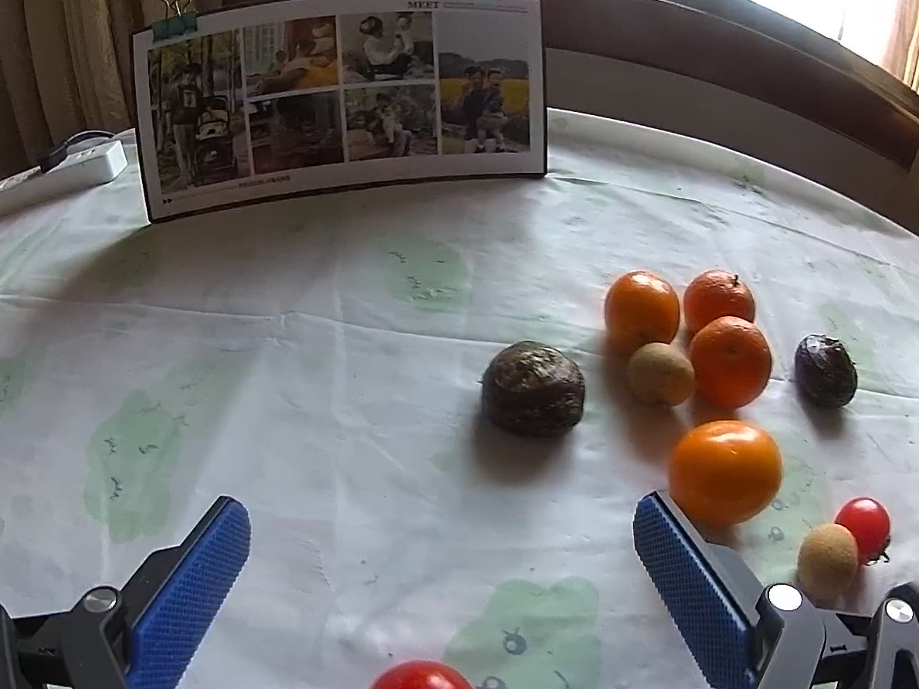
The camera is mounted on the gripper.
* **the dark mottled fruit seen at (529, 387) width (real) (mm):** 37
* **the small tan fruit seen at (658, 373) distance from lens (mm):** 174
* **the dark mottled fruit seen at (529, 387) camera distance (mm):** 163
